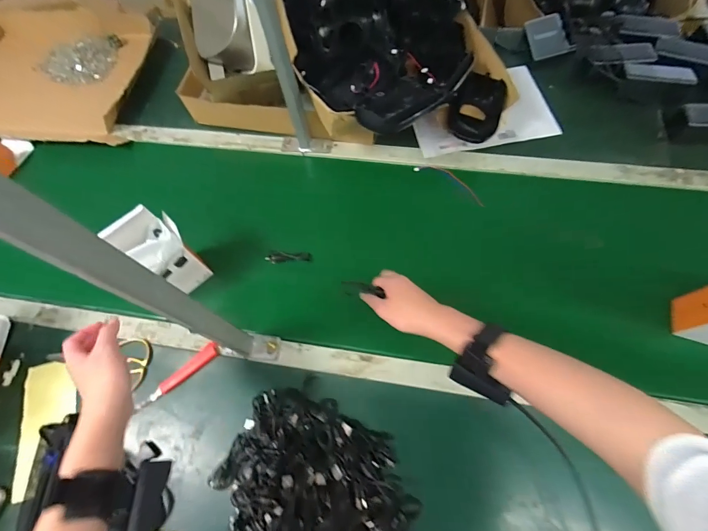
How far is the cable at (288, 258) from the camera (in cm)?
64.7
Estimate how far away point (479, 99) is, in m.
0.64
